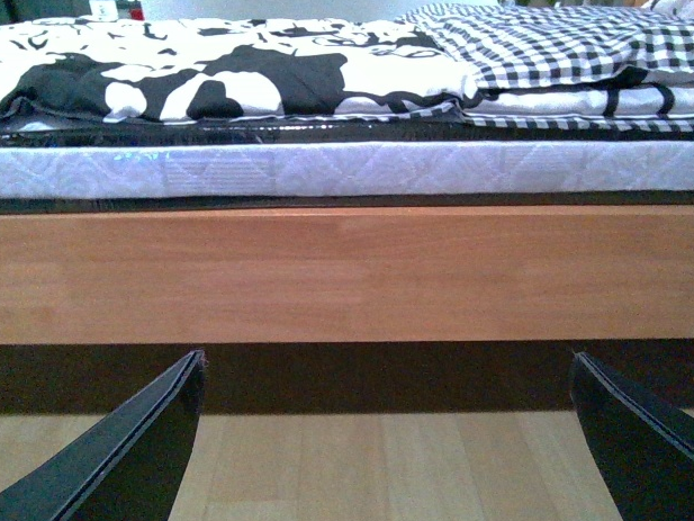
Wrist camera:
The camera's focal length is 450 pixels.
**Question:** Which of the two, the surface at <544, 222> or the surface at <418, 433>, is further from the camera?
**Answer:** surface at <418, 433>

